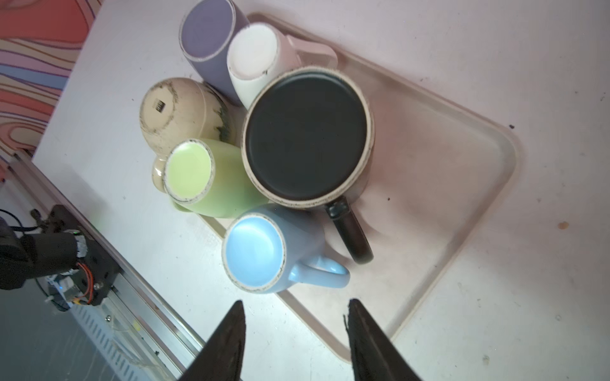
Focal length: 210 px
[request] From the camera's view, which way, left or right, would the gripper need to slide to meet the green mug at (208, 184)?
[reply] Left
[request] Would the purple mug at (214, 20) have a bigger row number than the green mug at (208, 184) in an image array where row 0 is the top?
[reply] No
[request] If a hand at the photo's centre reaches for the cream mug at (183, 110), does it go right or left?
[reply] Left
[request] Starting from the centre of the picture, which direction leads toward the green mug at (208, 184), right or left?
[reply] Left
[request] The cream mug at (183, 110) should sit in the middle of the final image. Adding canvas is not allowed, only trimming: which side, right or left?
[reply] Right
